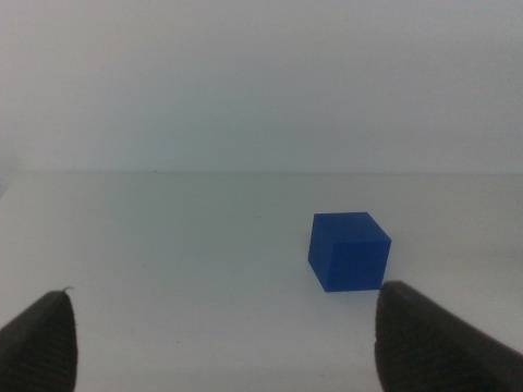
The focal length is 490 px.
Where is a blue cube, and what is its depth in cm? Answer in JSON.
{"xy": [351, 243], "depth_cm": 40.7}
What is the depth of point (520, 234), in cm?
53.2
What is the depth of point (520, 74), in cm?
60.7
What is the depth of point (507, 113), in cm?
63.0
